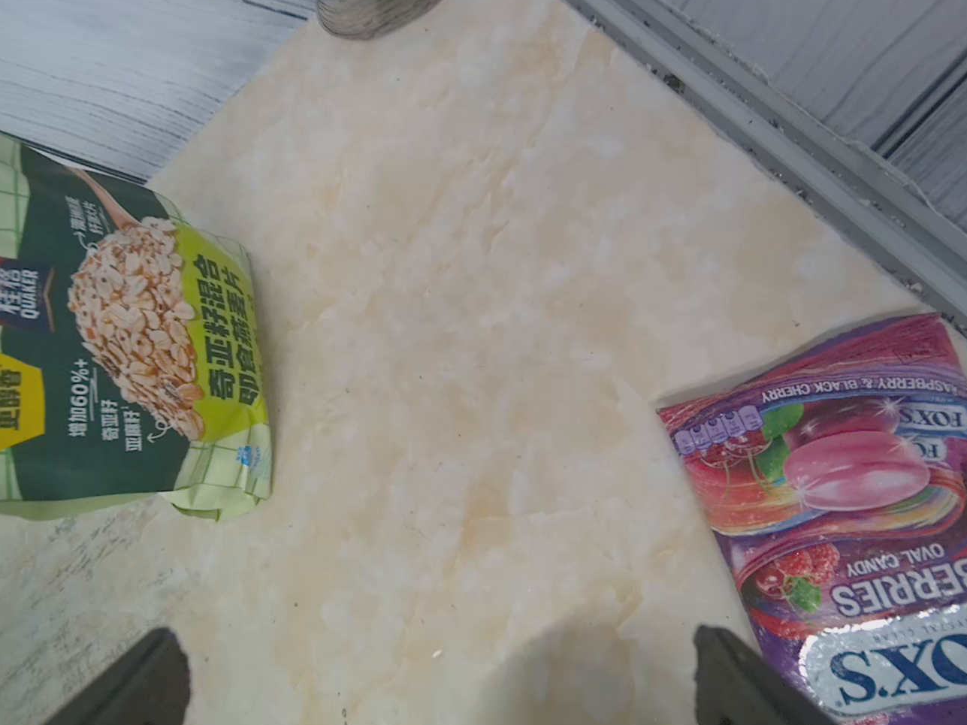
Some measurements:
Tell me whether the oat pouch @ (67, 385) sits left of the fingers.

yes

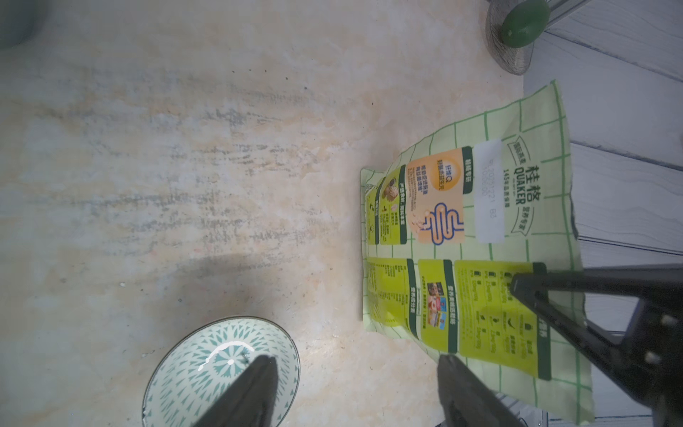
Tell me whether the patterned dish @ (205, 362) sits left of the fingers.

yes

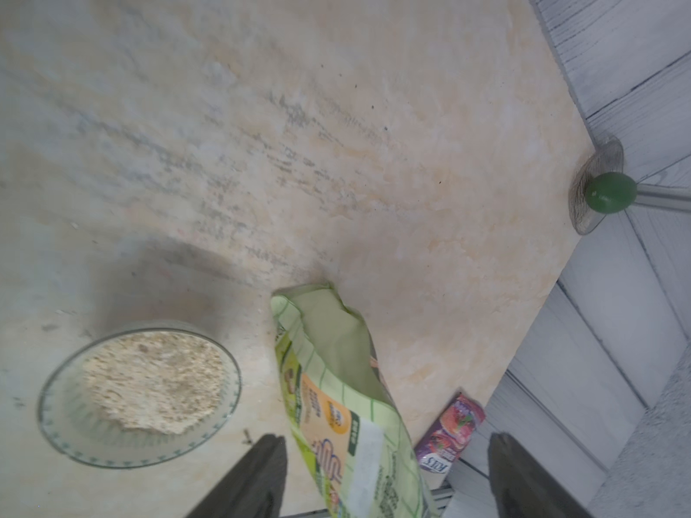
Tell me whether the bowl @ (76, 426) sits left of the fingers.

yes

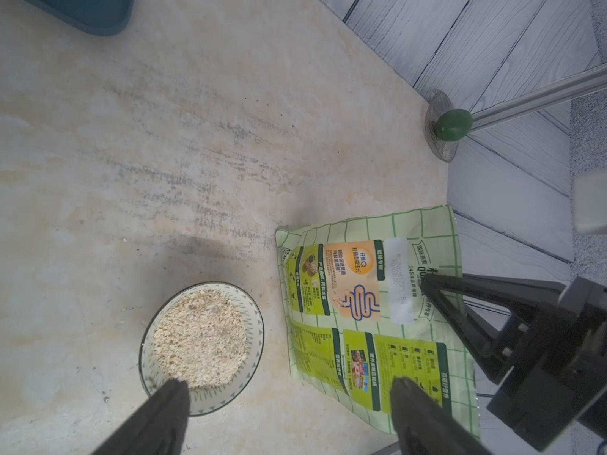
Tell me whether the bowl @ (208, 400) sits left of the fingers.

yes

